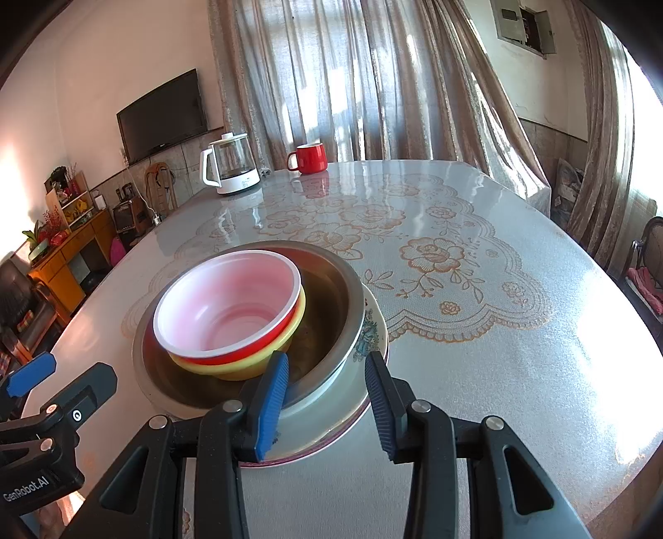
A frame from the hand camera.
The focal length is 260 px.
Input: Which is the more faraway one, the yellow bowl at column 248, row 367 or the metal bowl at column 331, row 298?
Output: metal bowl
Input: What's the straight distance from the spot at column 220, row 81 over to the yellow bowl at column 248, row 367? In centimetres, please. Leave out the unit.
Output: 207.8
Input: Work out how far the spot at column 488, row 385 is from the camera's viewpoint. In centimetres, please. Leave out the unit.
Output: 16.5
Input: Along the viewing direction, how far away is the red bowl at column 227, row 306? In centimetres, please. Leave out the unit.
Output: 21.7
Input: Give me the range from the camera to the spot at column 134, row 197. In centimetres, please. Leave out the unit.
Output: 187.5
